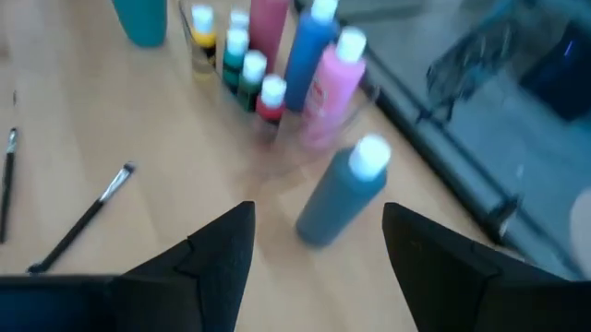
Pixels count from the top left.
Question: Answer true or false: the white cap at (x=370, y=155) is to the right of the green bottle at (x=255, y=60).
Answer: True

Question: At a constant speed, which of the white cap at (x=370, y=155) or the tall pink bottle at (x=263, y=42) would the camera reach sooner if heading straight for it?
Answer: The white cap

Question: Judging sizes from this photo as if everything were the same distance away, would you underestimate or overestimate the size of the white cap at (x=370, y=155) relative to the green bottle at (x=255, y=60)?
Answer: Overestimate

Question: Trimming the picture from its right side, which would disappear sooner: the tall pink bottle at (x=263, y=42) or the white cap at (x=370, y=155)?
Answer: The white cap

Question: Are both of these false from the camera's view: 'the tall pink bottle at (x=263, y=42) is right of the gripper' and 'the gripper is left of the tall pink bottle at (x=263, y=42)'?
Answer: Yes

